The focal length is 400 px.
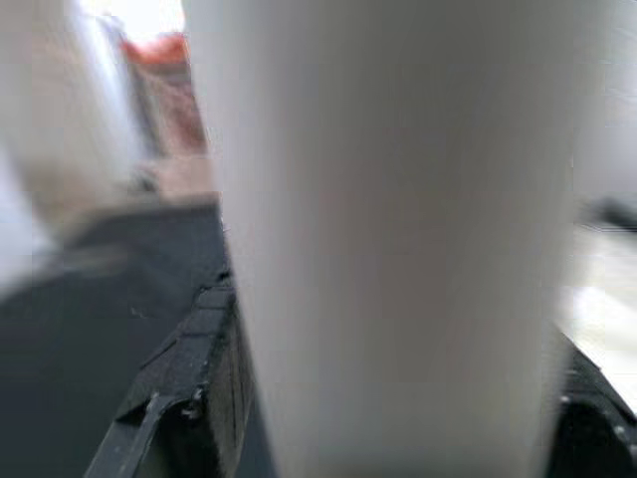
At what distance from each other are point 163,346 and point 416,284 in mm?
46

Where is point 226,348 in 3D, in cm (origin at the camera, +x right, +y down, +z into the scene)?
(-1.6, 1.9, 6.8)

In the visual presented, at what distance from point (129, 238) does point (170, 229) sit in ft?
0.246

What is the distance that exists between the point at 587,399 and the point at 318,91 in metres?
0.060

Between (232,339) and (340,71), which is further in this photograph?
(232,339)

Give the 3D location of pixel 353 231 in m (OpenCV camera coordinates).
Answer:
(0.004, 0.000, 0.048)

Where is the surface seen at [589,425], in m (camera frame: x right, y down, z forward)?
(0.041, 0.029, 0.060)

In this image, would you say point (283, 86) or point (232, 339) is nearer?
point (283, 86)

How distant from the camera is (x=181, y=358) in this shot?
6.5 centimetres

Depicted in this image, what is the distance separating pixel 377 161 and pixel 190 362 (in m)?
0.044

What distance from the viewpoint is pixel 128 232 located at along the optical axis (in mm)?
765

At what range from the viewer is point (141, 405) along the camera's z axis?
0.192 feet

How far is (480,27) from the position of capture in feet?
0.134

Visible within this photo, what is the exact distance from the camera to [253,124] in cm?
4.7

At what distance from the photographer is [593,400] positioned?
0.061 meters

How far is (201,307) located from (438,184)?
0.170 ft

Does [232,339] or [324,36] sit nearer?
[324,36]

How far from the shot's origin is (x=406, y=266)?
4.9 centimetres

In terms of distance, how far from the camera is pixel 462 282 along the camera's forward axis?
1.94 inches

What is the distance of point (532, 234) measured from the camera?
0.156 ft
